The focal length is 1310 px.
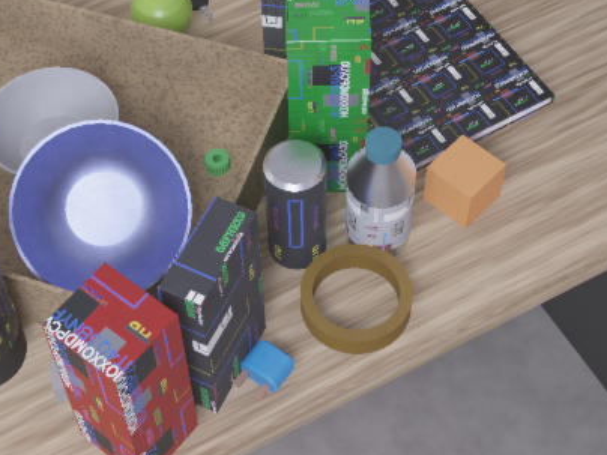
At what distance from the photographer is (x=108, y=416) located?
99.6cm

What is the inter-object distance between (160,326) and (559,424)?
1.21m

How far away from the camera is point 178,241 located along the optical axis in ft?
3.82

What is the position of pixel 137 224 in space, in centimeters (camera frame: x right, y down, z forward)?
(-15.2, -0.3, 119.6)

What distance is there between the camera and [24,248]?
1.15 meters

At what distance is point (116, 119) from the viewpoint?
1.23m

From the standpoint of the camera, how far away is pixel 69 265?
3.862ft

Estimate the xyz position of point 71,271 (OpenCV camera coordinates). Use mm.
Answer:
(-210, 40, 1173)

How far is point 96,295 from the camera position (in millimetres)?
953

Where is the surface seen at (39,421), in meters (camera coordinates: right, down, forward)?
(-0.225, 0.166, 1.110)

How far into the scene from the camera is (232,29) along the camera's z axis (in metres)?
1.35

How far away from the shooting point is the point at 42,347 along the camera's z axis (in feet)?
3.77

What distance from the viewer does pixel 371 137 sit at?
1.09 m
